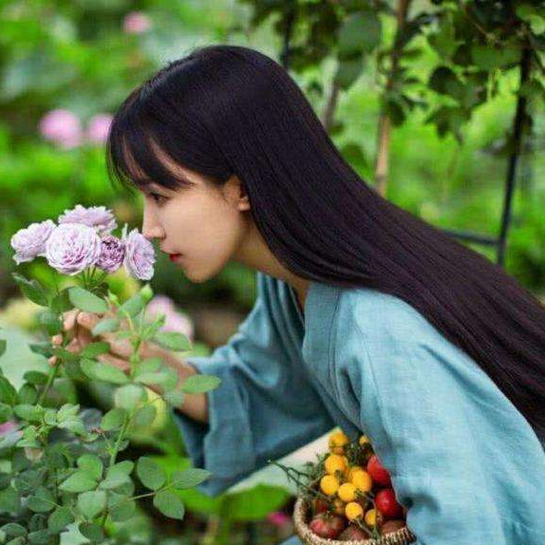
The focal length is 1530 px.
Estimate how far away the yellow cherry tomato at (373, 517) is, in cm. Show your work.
Edge pixels: (367, 510), (378, 525)
True size: about 2.1 cm
Apparent size = sqrt((378 - 367)^2 + (525 - 510)^2) = 19 px
Depth = focal length * true size / apparent size = 1530 * 2.1 / 19 = 169.1 cm
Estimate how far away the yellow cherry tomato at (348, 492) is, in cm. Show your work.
Edge pixels: (346, 482), (346, 503)
True size: about 2.3 cm
Apparent size = 503 - 482 = 21 px
Depth = focal length * true size / apparent size = 1530 * 2.3 / 21 = 167.6 cm
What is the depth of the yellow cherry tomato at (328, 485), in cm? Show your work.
Edge pixels: (329, 474), (329, 496)
True size: about 2.5 cm
Apparent size = 496 - 474 = 22 px
Depth = focal length * true size / apparent size = 1530 * 2.5 / 22 = 173.9 cm
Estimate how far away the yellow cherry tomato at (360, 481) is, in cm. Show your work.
Edge pixels: (351, 470), (371, 490)
True size: about 3.1 cm
Apparent size = sqrt((371 - 351)^2 + (490 - 470)^2) = 28 px
Depth = focal length * true size / apparent size = 1530 * 3.1 / 28 = 169.4 cm
